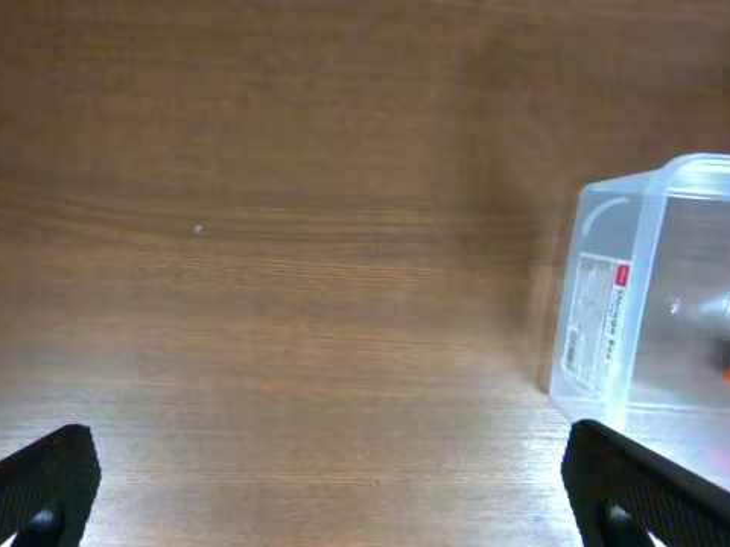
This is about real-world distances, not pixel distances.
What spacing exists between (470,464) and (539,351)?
10.0 centimetres

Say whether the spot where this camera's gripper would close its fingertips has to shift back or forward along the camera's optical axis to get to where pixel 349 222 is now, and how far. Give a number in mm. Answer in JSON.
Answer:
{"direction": "forward", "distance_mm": 251}

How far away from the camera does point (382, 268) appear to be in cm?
35.3

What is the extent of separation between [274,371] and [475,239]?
172mm

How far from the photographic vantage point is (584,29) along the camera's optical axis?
1.124 feet

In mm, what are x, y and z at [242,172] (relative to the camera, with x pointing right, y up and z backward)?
(-84, 70, -336)

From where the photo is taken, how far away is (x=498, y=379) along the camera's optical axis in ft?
1.216

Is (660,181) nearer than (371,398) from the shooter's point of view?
Yes

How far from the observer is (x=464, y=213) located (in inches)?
13.87

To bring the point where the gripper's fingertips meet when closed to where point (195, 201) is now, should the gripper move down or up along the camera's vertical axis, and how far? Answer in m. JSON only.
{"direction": "up", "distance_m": 0.084}

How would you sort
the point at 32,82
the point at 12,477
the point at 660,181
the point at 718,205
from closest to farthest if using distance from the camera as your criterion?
the point at 12,477
the point at 660,181
the point at 32,82
the point at 718,205

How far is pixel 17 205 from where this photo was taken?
0.326m

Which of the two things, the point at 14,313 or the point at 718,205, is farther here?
the point at 718,205

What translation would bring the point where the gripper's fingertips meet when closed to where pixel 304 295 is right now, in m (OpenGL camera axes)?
(-0.036, 0.018, -0.256)

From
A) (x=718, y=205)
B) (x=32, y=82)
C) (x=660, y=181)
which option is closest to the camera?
(x=660, y=181)

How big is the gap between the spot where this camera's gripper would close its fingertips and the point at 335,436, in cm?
28.6

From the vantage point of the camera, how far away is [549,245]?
14.18 inches

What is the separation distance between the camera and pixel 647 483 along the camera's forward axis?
2.95 inches

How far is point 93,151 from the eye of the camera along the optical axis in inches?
12.82

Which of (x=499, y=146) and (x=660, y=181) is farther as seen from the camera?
(x=499, y=146)

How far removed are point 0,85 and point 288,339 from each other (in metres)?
0.260

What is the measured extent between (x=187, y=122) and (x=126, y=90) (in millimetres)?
45

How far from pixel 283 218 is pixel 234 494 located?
0.211 m

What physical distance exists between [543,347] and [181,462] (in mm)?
282

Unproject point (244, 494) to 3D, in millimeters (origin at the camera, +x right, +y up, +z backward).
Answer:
(-92, -167, -367)

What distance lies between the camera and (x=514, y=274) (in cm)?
36.1

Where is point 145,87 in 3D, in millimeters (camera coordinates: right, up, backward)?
(-148, 126, -323)
